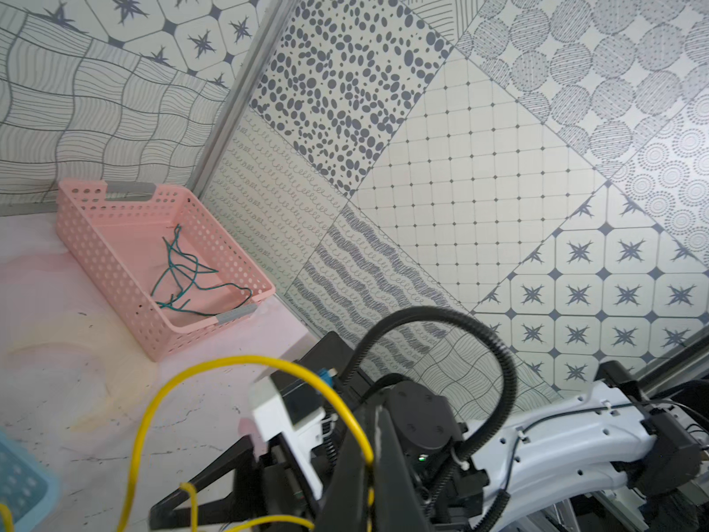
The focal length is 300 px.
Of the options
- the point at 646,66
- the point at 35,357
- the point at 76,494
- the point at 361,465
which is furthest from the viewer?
the point at 646,66

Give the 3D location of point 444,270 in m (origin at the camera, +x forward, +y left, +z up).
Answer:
(0.636, -0.195, -0.008)

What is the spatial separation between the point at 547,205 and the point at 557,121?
13.6 centimetres

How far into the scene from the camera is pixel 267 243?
0.774 metres

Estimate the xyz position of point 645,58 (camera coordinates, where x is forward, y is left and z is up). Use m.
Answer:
(0.441, -0.462, 0.308)

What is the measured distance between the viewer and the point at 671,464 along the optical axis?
0.937ft

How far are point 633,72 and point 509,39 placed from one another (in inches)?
7.90

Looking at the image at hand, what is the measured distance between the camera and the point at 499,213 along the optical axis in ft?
1.871

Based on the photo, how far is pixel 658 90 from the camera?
17.51 inches

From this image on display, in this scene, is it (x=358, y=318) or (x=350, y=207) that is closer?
(x=350, y=207)

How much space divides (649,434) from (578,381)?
35.8cm

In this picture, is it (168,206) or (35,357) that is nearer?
(35,357)

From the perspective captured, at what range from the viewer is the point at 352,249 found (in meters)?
0.697

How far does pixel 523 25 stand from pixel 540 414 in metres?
0.566

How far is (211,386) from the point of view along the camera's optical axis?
467 mm

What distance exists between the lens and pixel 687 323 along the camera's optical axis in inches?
20.40

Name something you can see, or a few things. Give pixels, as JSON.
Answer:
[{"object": "yellow cable", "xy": [235, 360]}]

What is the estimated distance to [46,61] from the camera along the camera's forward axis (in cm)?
40.6
